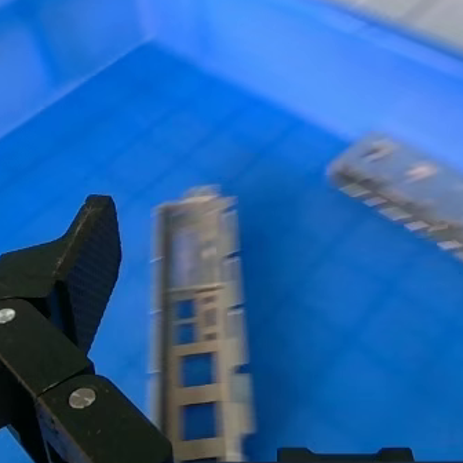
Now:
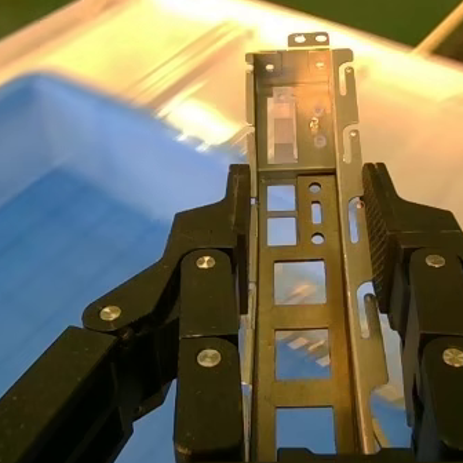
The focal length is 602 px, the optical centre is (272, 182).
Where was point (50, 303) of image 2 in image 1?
[144, 174]
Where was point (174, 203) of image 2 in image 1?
[276, 75]
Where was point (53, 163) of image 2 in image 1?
[143, 37]
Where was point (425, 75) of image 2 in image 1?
out of view
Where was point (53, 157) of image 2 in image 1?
[143, 31]
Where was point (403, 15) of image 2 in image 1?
out of view
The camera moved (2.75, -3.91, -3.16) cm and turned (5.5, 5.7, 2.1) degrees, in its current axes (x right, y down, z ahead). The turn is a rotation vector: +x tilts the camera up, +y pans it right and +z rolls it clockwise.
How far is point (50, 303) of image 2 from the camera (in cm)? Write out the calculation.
In image 1: (144, 174)
Lens distortion: small
Without the rotation = (144, 174) rotated by (-5.5, -5.7, -2.1) degrees = (80, 238)
Disparity in y = 238 − 303 = -65 px
Pixels from centre = 238 − 182 = 56 px
Depth = (focal length × move down − pixels from centre × move ahead) ÷ disparity = (602 × (-3.91) − 56 × (-3.16)) ÷ (-65) = (-2353.82 − (-176.96)) ÷ (-65) = -2176.86 ÷ (-65) = 33.5 cm
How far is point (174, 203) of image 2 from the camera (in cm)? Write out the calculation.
In image 1: (276, 75)
Lens distortion: small
Without the rotation = (276, 75) rotated by (-5.5, -5.7, -2.1) degrees = (213, 134)
Disparity in y = 134 − 203 = -69 px
Pixels from centre = 134 − 182 = -48 px
Depth = (focal length × move down − pixels from centre × move ahead) ÷ disparity = (602 × (-3.91) − (-48) × (-3.16)) ÷ (-69) = (-2353.82 − 151.68) ÷ (-69) = -2505.5 ÷ (-69) = 36.3 cm
